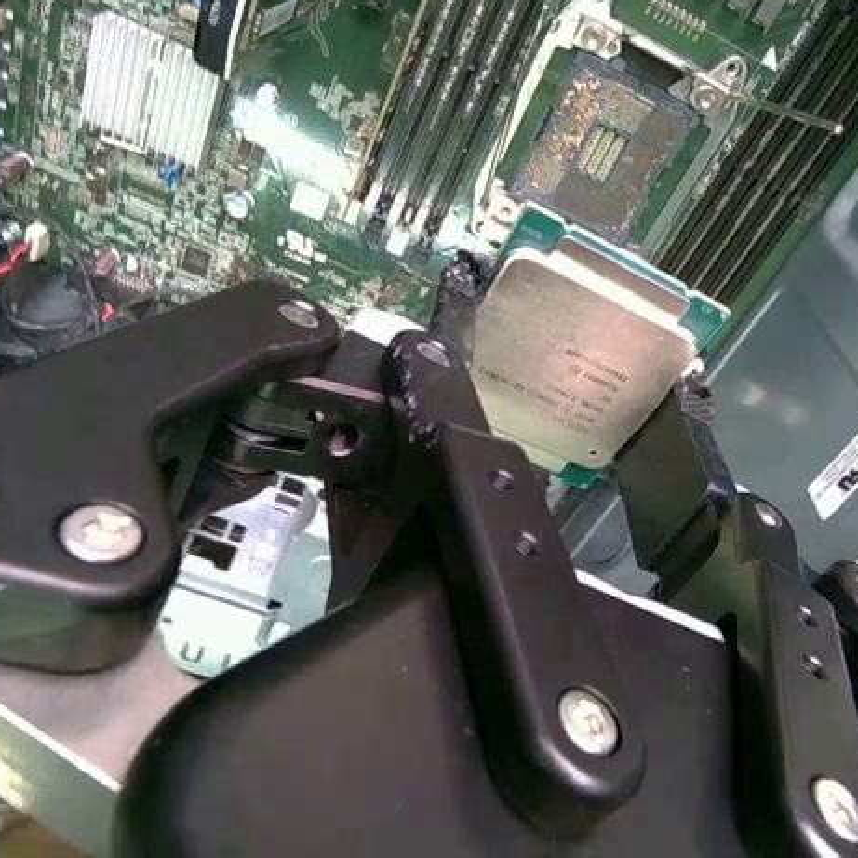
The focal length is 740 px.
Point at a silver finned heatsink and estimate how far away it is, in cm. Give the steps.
Position in the image: (151, 99)
Opposite edges: (88, 72), (214, 107)
Apparent span = √((214 − 88)² + (107 − 72)²) = 131 px
Physical span ≈ 4.4 cm
Distance from the camera = focal length × physical span ÷ apparent span = 740 × 4.4 ÷ 131 = 24.9 cm
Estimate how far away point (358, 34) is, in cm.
25.8
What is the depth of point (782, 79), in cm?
26.2
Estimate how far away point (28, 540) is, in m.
0.06
